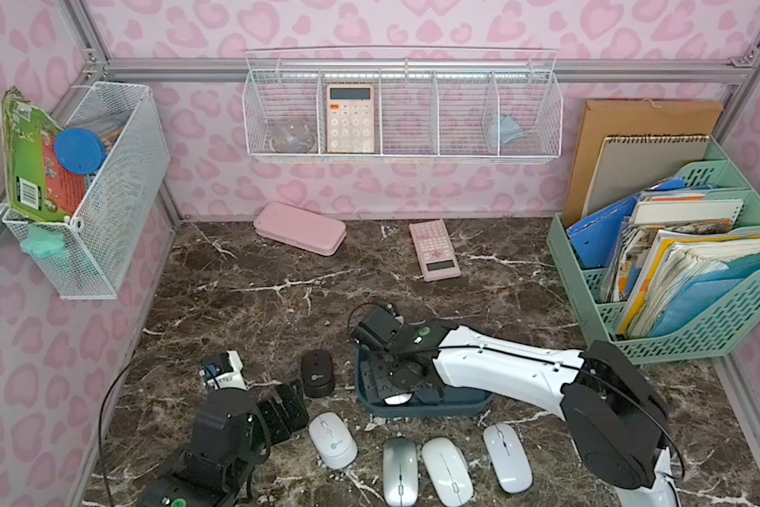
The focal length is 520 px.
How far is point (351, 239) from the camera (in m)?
1.193
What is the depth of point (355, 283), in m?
1.111
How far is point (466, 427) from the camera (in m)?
0.908
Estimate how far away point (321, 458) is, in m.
0.870
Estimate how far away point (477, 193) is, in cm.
122.1
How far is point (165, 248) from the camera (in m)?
1.237
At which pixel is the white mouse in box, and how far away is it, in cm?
(507, 455), 85.2 cm
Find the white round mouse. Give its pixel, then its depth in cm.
(330, 435), 87.1 cm
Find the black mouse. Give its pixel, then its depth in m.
(317, 365), 0.957 m
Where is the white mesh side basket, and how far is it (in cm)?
(90, 255), 73.8 cm
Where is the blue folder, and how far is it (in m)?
(591, 240), 1.021 m
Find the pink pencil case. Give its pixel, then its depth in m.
(286, 223), 1.200 m
